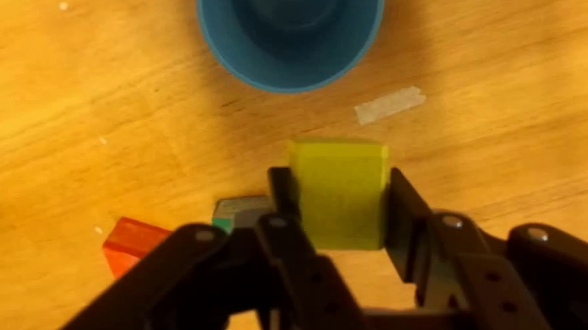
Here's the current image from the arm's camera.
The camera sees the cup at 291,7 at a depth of 27.5 centimetres.
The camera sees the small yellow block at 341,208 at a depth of 15.3 centimetres.
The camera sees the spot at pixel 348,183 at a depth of 15.2 centimetres.
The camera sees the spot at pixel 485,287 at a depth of 9.7 centimetres.
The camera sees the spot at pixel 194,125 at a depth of 30.5 centimetres.
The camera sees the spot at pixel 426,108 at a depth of 29.4 centimetres.
